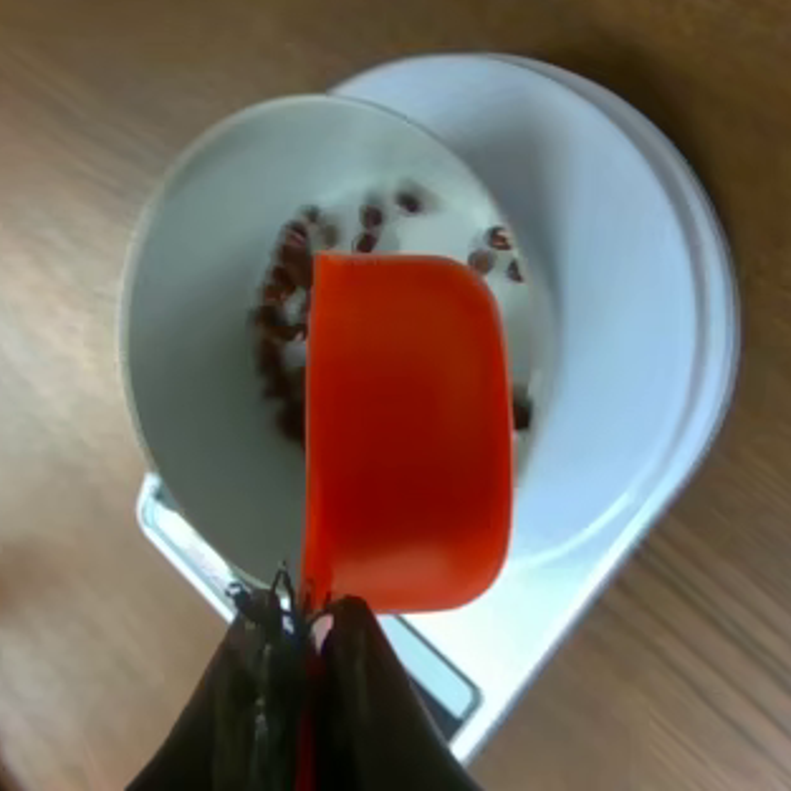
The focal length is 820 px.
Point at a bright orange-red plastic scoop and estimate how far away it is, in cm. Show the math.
Location: (408, 395)
Edge pixels: (406, 610), (411, 256)
Span in the image = √((411 − 406)² + (610 − 256)²) = 354 px
True span ≈ 5.3 cm
Depth = focal length × true span ÷ span in the image = 820 × 5.3 ÷ 354 = 12.3 cm
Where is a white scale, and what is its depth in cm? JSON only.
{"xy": [574, 163], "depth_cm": 20.1}
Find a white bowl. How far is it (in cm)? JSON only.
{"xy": [307, 150], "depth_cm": 21.7}
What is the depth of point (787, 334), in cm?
21.3
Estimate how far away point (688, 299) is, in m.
0.190
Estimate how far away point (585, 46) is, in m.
0.235
